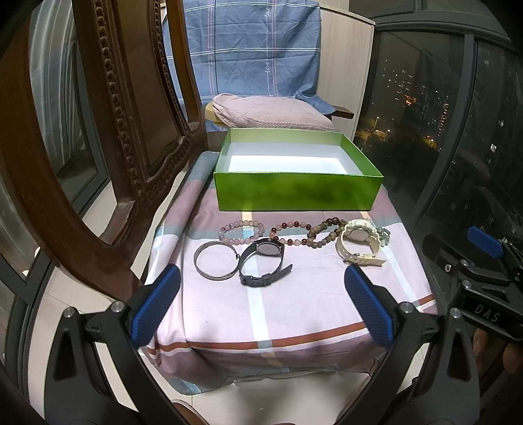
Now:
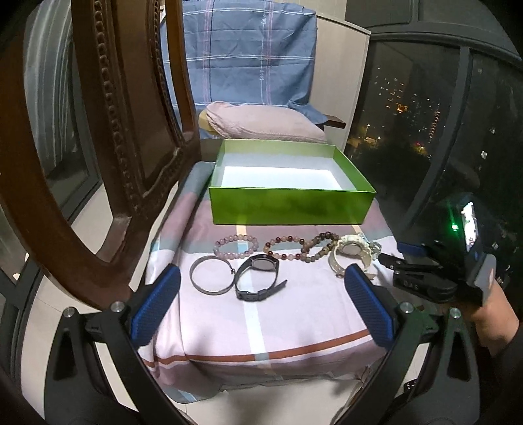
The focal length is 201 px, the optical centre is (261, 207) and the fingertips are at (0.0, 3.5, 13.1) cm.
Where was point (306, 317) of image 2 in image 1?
[312, 303]
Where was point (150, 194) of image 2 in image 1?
[154, 180]
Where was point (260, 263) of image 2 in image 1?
[266, 248]
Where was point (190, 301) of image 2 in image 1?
[194, 286]
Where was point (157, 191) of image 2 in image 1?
[162, 177]
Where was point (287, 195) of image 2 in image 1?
[293, 181]
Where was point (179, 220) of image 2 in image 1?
[185, 206]
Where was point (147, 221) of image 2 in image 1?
[152, 206]
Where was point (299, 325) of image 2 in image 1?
[304, 311]
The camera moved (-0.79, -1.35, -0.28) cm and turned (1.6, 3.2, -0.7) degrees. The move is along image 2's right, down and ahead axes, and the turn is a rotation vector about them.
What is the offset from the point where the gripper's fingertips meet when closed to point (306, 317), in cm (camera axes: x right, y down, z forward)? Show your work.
Match in image 1: (312, 303)
Lens distortion: too large to triangulate
Depth by eye ≈ 21.1 cm
Right of the camera ≈ 5.4 cm
Down from the camera ≈ 13.2 cm
From the fingertips = (right, down, depth) − fingertips = (5.4, 13.2, 21.1) − (0.0, 3.5, 13.1) = (5.4, 9.7, 8.0) cm
Between the fingers? no
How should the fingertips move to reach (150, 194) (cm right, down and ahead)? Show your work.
Match in image 1: (154, 180)
Lens distortion: too large to triangulate
Depth by eye ≈ 22.2 cm
Right of the camera ≈ -13.8 cm
Down from the camera ≈ -1.6 cm
From the fingertips = (right, down, depth) − fingertips = (-13.8, -1.6, 22.2) − (0.0, 3.5, 13.1) = (-13.8, -5.1, 9.1) cm
Between the fingers? no
